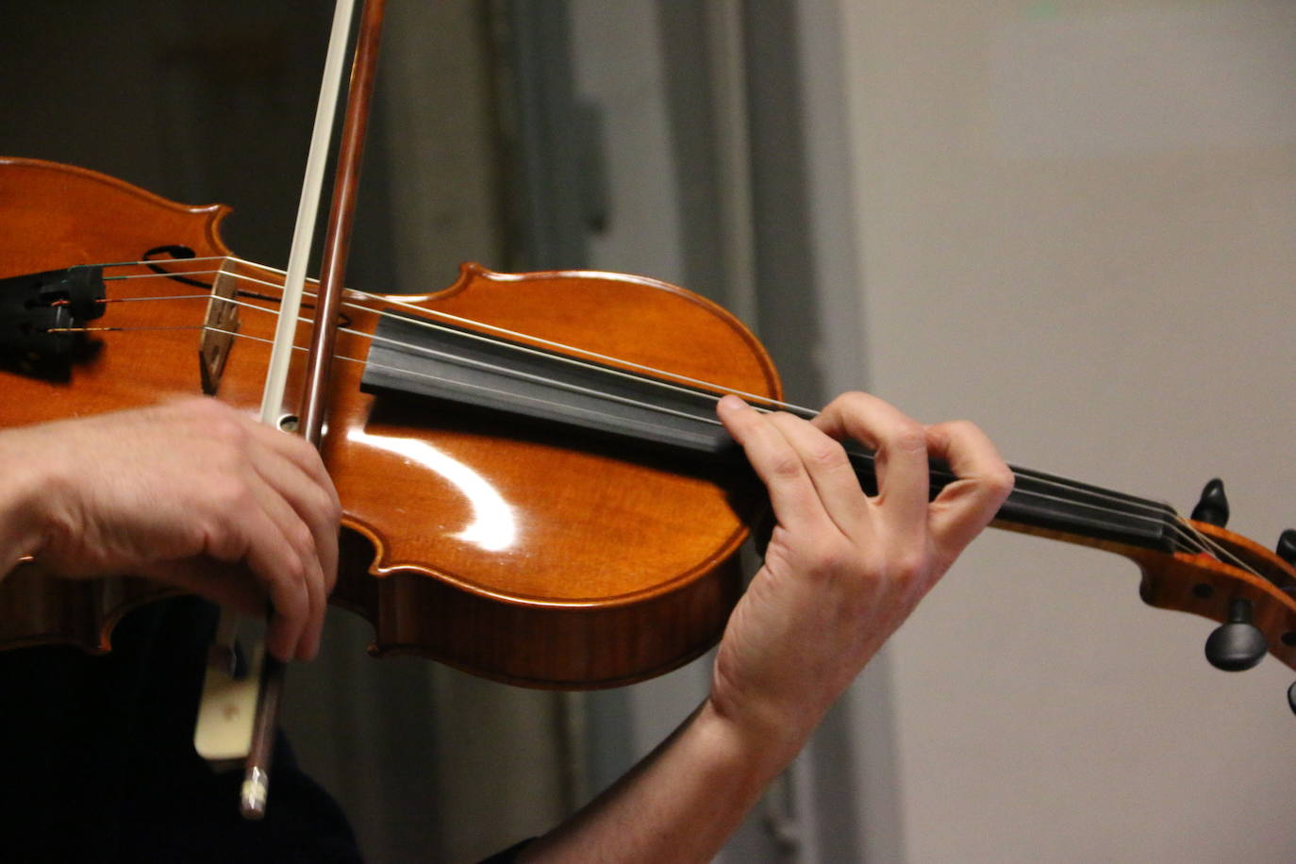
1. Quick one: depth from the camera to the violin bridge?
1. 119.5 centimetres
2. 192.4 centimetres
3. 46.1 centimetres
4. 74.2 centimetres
3
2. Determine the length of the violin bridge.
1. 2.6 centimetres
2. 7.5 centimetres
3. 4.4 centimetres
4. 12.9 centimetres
3
